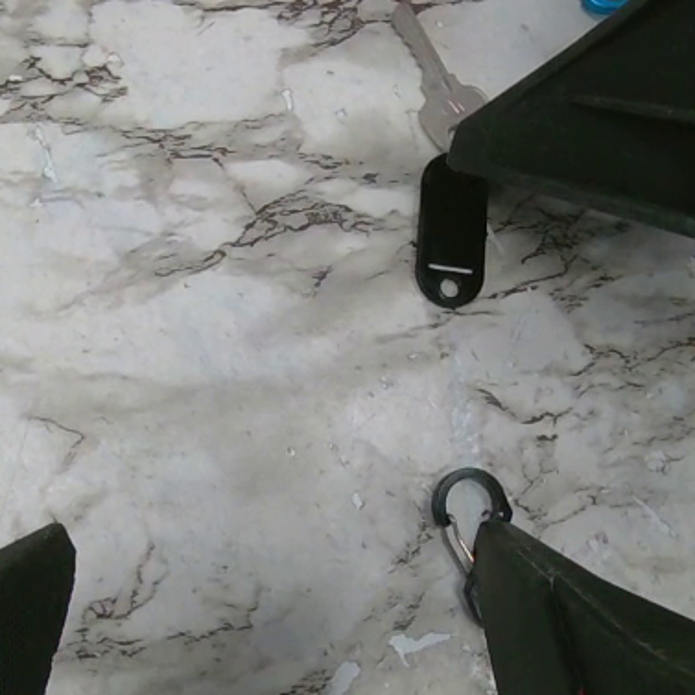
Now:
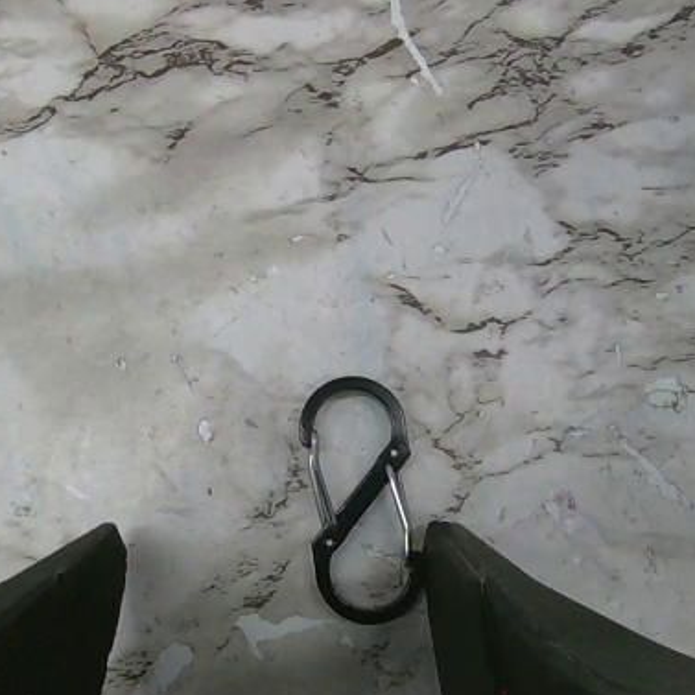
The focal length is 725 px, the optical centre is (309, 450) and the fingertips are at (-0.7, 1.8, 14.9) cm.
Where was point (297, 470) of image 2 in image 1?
[425, 526]
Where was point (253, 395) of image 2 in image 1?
[390, 472]
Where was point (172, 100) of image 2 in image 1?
[314, 249]
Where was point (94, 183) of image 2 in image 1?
[260, 311]
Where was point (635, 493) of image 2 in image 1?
[643, 530]
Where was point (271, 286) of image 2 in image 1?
[397, 391]
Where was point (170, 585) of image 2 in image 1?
[339, 618]
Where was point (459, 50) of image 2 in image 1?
[513, 221]
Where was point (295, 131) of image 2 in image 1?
[406, 276]
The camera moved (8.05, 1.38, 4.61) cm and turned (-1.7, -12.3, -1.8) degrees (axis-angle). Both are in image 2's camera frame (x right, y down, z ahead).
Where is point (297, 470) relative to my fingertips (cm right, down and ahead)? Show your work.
Match in image 1: (425, 526)
Lens distortion: small
With the camera's turn undone = (425, 526) rotated by (1.7, 12.3, 1.8) degrees = (590, 514)
Parallax in x = 590 - 297 = 293 px
Pixels from centre = 590 - 309 = 281 px
Depth = (focal length * move right - pixels from centre * move ahead) / parallax = (725 * 8.05 - 281 * 4.61) / 293 = (5836.25 - 1295.41) / 293 = 4540.84 / 293 = 15.5 cm
Right of the camera = (x - centre x) * depth / focal length = (297 - 309) * 15.5 / 725 = -0.3 cm
Down from the camera = (y - centre y) * depth / focal length = (470 - 450) * 15.5 / 725 = 0.4 cm
From the fingertips = (right, down, depth) - fingertips = (-0.3, 0.4, 15.5) - (-0.7, 1.8, 14.9) = (0.4, -1.4, 0.6) cm
Between the fingers? maybe
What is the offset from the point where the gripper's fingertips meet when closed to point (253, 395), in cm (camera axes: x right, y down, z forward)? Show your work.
Match in image 1: (390, 472)
Lens distortion: small
With the camera's turn undone = (390, 472) rotated by (1.7, 12.3, 1.8) degrees = (554, 456)
Parallax in x = 554 - 253 = 301 px
Pixels from centre = 554 - 309 = 245 px
Depth = (focal length * move right - pixels from centre * move ahead) / parallax = (725 * 8.05 - 245 * 4.61) / 301 = (5836.25 - 1129.45) / 301 = 4706.8 / 301 = 15.6 cm
Right of the camera = (x - centre x) * depth / focal length = (253 - 309) * 15.6 / 725 = -1.2 cm
Down from the camera = (y - centre y) * depth / focal length = (395 - 450) * 15.6 / 725 = -1.2 cm
From the fingertips = (right, down, depth) - fingertips = (-1.2, -1.2, 15.6) - (-0.7, 1.8, 14.9) = (-0.5, -3.0, 0.7) cm
Between the fingers? no
